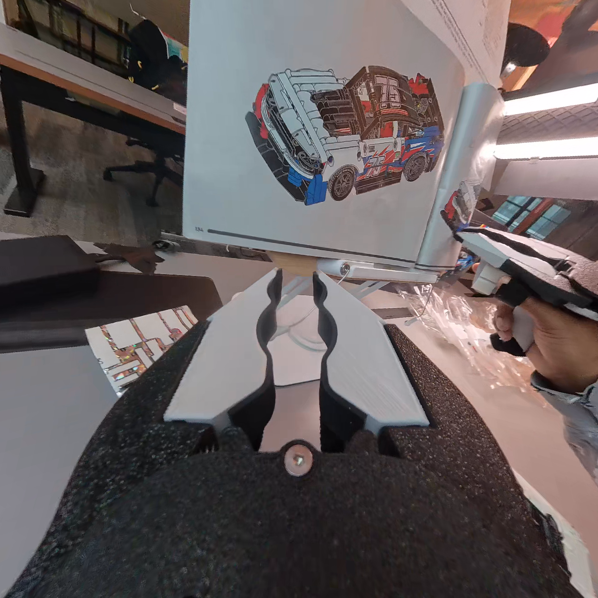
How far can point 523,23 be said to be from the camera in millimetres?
3102

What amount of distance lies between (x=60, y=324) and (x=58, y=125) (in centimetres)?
313.1

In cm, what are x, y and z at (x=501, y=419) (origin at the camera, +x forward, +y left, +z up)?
(44.4, -35.9, -21.4)

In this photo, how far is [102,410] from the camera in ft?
0.679

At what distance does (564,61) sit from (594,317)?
4658 millimetres

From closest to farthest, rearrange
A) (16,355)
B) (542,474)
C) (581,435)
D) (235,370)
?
(235,370) → (16,355) → (581,435) → (542,474)

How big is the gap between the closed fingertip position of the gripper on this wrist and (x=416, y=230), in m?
0.188

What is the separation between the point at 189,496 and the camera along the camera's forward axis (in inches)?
1.82

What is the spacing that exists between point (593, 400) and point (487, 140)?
11.56 inches

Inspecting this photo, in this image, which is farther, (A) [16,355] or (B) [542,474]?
(B) [542,474]

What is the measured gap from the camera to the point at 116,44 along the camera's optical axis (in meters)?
2.937

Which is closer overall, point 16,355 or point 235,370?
point 235,370

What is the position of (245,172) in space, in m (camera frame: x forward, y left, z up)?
(0.162, 0.035, 0.082)

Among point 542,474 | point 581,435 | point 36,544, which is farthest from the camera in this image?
point 542,474

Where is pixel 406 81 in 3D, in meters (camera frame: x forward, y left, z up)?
(0.210, -0.090, 0.182)

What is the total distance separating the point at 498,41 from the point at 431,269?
0.275 m

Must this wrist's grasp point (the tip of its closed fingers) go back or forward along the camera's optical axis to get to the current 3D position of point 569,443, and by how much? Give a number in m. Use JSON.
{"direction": "forward", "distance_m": 0.122}

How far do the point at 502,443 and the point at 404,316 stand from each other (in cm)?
28.6

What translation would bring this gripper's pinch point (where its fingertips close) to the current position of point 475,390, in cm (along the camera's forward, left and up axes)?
(33.0, -34.0, -19.1)

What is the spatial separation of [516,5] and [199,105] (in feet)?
17.788

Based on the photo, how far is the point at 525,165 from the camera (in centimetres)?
55.1

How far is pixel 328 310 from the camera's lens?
0.102 m

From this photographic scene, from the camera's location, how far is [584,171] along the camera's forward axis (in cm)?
47.7

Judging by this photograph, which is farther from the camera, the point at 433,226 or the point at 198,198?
the point at 433,226

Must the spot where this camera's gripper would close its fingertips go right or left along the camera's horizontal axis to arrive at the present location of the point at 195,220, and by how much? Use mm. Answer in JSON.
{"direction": "left", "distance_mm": 67}

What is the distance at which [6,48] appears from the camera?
0.926 metres

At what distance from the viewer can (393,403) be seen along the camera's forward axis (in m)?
0.067
